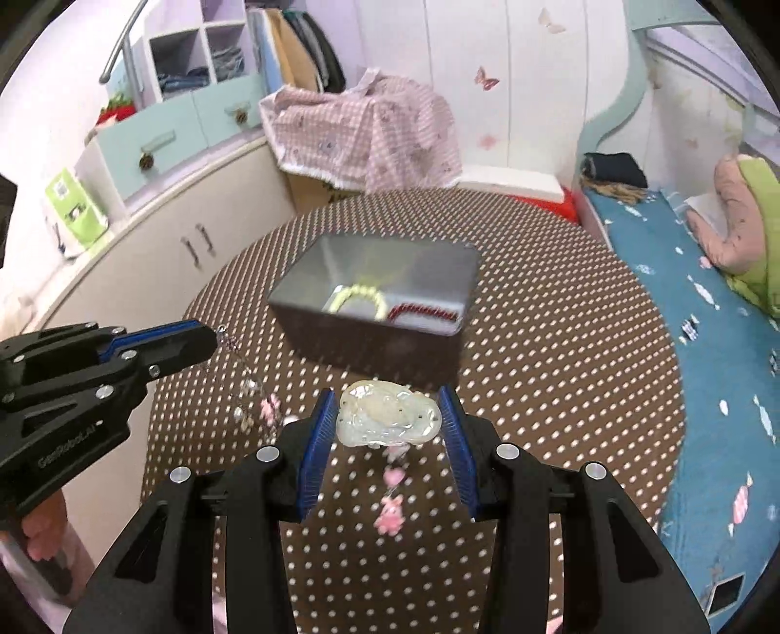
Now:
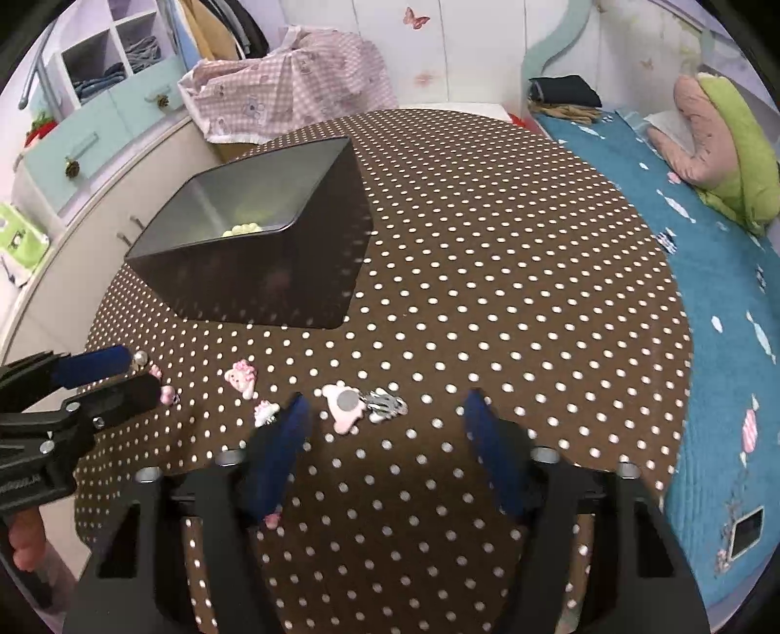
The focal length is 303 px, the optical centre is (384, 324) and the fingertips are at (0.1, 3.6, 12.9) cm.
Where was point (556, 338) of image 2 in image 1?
[582, 422]
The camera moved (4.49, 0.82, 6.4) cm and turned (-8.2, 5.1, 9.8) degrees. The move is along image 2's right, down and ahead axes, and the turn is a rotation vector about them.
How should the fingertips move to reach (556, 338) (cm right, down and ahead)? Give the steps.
Match in image 1: (582, 422)
Lens distortion: too large to triangulate
Depth by eye ~ 13.6 cm
Right of the camera ~ 8.8 cm
Down from the camera ~ 0.7 cm
From the fingertips = (right, down, depth) - fingertips = (8.8, 0.7, 13.6) - (0.1, 3.6, 12.9) = (8.7, -2.9, 0.7) cm
Between the fingers? no
